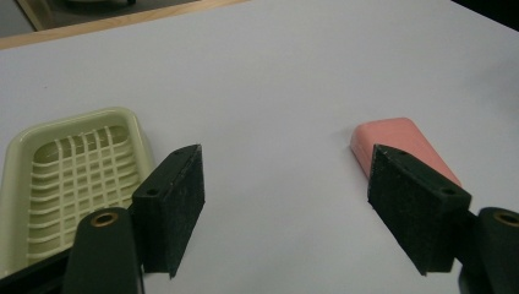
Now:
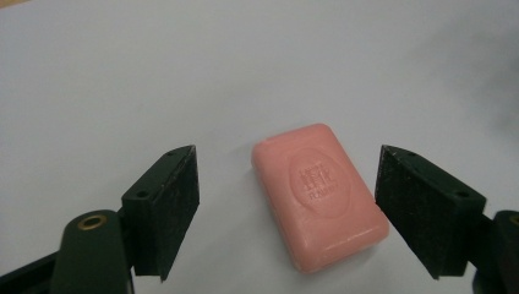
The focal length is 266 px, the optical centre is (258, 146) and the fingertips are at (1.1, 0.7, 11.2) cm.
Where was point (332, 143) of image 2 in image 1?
[415, 130]
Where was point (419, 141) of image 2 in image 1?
[477, 140]
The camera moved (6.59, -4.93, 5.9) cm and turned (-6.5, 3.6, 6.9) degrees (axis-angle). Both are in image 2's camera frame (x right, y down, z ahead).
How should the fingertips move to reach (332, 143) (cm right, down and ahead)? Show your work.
In image 1: (415, 130)
Lens distortion: small
With the camera's turn undone = (415, 130) rotated by (6.5, -3.6, -6.9) degrees = (391, 83)
Shift in y = 83 − 143 = -60 px
Pixels from centre = 83 − 146 = -63 px
Depth = (focal length × move down − pixels from centre × move ahead) ÷ shift = (266 × (-4.93) − (-63) × 5.9) ÷ (-60) = (-1311.38 − (-371.7)) ÷ (-60) = -939.68 ÷ (-60) = 15.7 cm
Right of the camera = (x − centre x) × depth ÷ focal length = (332 − 258) × 15.7 ÷ 266 = 4.4 cm
Down from the camera = (y − centre y) × depth ÷ focal length = (143 − 146) × 15.7 ÷ 266 = -0.2 cm
Offset = (right, down, depth) − fingertips = (4.4, -0.2, 15.7) − (1.1, 0.7, 11.2) = (3.3, -0.9, 4.5) cm
Between the fingers? no
